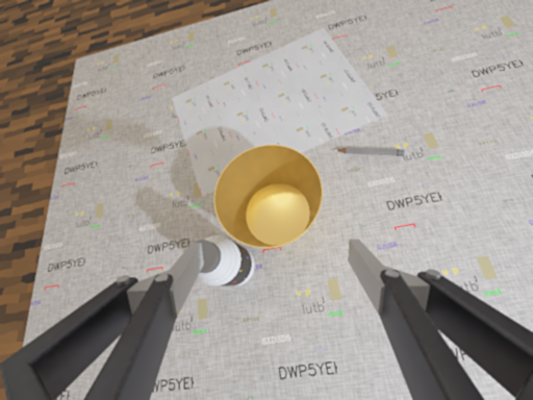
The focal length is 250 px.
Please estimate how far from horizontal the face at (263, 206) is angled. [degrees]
0
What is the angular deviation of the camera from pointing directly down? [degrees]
22
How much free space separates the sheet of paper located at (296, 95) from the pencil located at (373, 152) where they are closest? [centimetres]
2.0
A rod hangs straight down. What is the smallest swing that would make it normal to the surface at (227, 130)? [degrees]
0
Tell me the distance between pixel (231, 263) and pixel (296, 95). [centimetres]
29.0
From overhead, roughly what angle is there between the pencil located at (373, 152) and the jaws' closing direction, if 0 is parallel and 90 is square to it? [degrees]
10
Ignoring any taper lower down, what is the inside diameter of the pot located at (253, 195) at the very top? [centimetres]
11.6
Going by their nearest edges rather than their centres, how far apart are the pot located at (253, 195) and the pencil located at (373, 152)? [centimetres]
7.4
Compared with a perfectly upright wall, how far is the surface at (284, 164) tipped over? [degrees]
10
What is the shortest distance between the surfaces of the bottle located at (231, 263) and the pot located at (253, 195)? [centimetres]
0.5
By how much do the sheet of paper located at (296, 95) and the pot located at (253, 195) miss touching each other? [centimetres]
2.7
